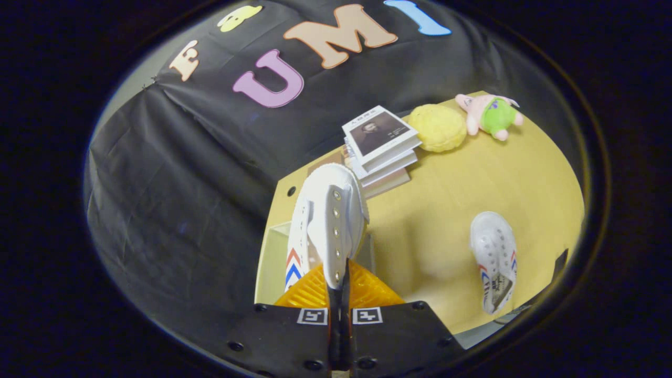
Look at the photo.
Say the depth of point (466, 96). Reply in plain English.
Measured from the camera, point (466, 96) is 38.4 cm away.
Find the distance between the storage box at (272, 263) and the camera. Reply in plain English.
The photo places the storage box at (272, 263) at a depth of 34.2 cm.
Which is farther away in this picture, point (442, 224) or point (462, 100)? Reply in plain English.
Of point (442, 224) and point (462, 100), the camera is farther from point (462, 100).
